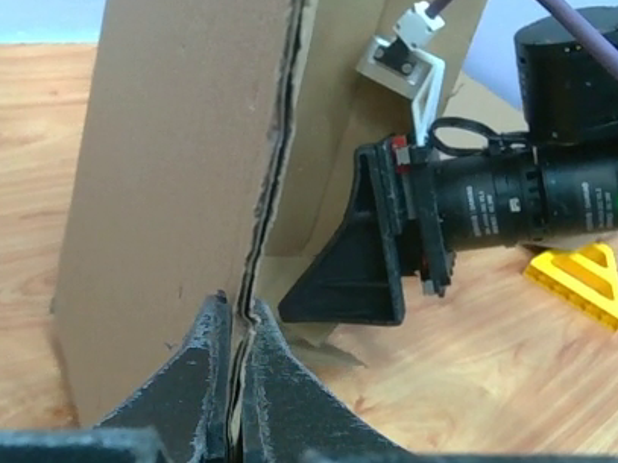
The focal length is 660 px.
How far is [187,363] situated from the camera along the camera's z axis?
10.1 centimetres

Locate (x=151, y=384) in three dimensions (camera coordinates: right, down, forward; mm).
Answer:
(-23, 22, 92)

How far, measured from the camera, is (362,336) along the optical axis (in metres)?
0.497

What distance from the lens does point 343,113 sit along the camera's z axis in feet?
1.369

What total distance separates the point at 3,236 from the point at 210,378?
15.69 inches

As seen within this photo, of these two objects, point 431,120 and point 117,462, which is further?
point 431,120

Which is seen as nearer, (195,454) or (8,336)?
(195,454)

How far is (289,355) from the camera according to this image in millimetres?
108

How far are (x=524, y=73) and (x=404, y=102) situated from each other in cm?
7.6

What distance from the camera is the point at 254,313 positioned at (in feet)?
0.428

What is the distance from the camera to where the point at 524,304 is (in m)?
0.608

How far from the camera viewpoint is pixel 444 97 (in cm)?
41.4

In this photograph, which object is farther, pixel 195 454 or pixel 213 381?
pixel 213 381

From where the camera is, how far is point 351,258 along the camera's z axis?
0.367 m

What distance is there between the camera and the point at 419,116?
1.239 ft

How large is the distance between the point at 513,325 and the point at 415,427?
17.4 cm

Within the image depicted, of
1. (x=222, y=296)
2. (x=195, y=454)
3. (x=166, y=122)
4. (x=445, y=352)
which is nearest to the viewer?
(x=195, y=454)

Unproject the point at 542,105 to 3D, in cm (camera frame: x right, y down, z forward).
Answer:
(11.5, -6.2, 33.8)

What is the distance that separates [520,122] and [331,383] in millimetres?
569

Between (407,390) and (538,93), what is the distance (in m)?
0.229

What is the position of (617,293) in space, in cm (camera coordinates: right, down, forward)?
(29.1, 6.0, 65.4)

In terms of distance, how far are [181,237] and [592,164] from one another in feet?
0.790

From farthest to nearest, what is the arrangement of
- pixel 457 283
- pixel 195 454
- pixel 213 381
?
1. pixel 457 283
2. pixel 213 381
3. pixel 195 454
